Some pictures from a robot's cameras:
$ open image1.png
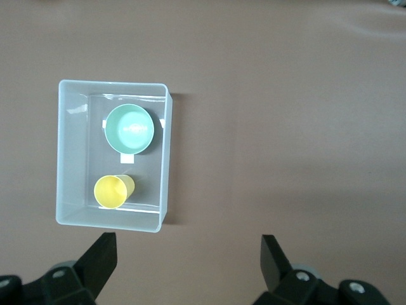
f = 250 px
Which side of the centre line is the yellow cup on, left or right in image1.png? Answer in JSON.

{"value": "left"}

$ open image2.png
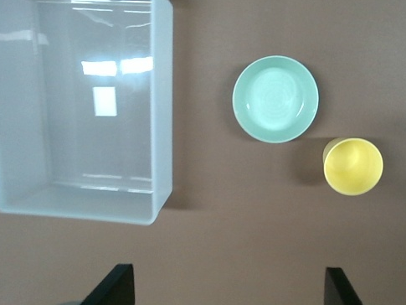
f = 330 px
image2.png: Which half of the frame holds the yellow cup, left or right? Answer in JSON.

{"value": "right"}

